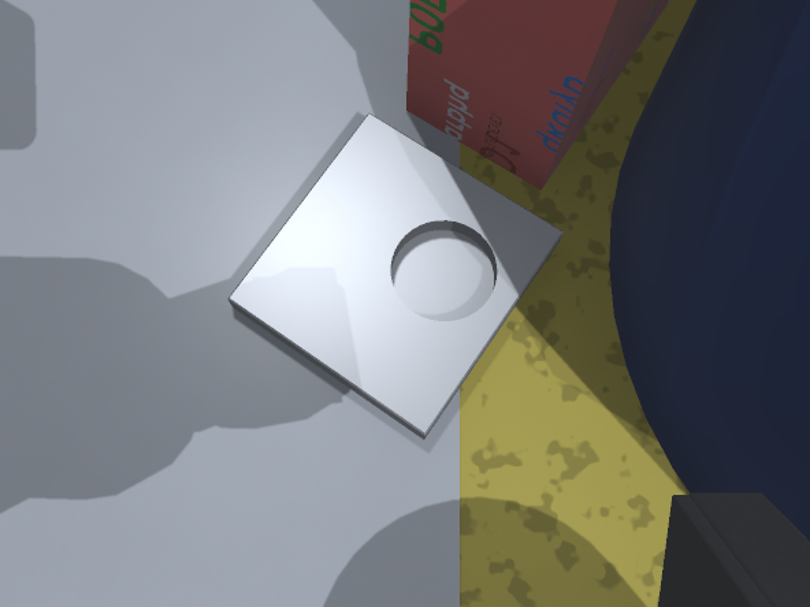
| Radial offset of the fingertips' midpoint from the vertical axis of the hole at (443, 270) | 3 inches |
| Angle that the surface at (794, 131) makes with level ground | 89° |
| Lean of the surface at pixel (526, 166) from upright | 0° |
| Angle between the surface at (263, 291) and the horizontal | 0° |
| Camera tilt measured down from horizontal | 75° |
